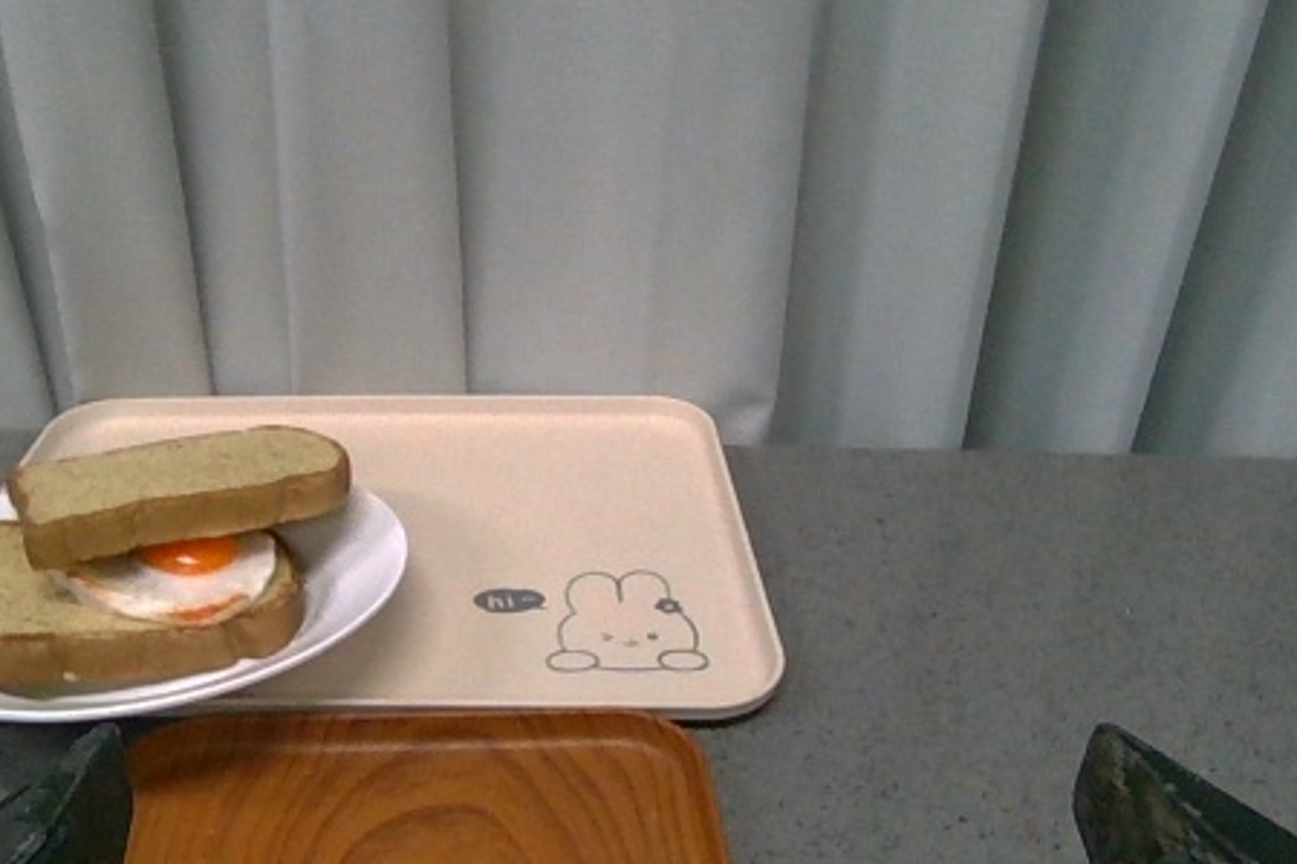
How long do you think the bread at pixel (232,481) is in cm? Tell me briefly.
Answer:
Somewhere around 13.0 cm.
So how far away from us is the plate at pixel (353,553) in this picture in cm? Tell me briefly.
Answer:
Close to 52.8 cm.
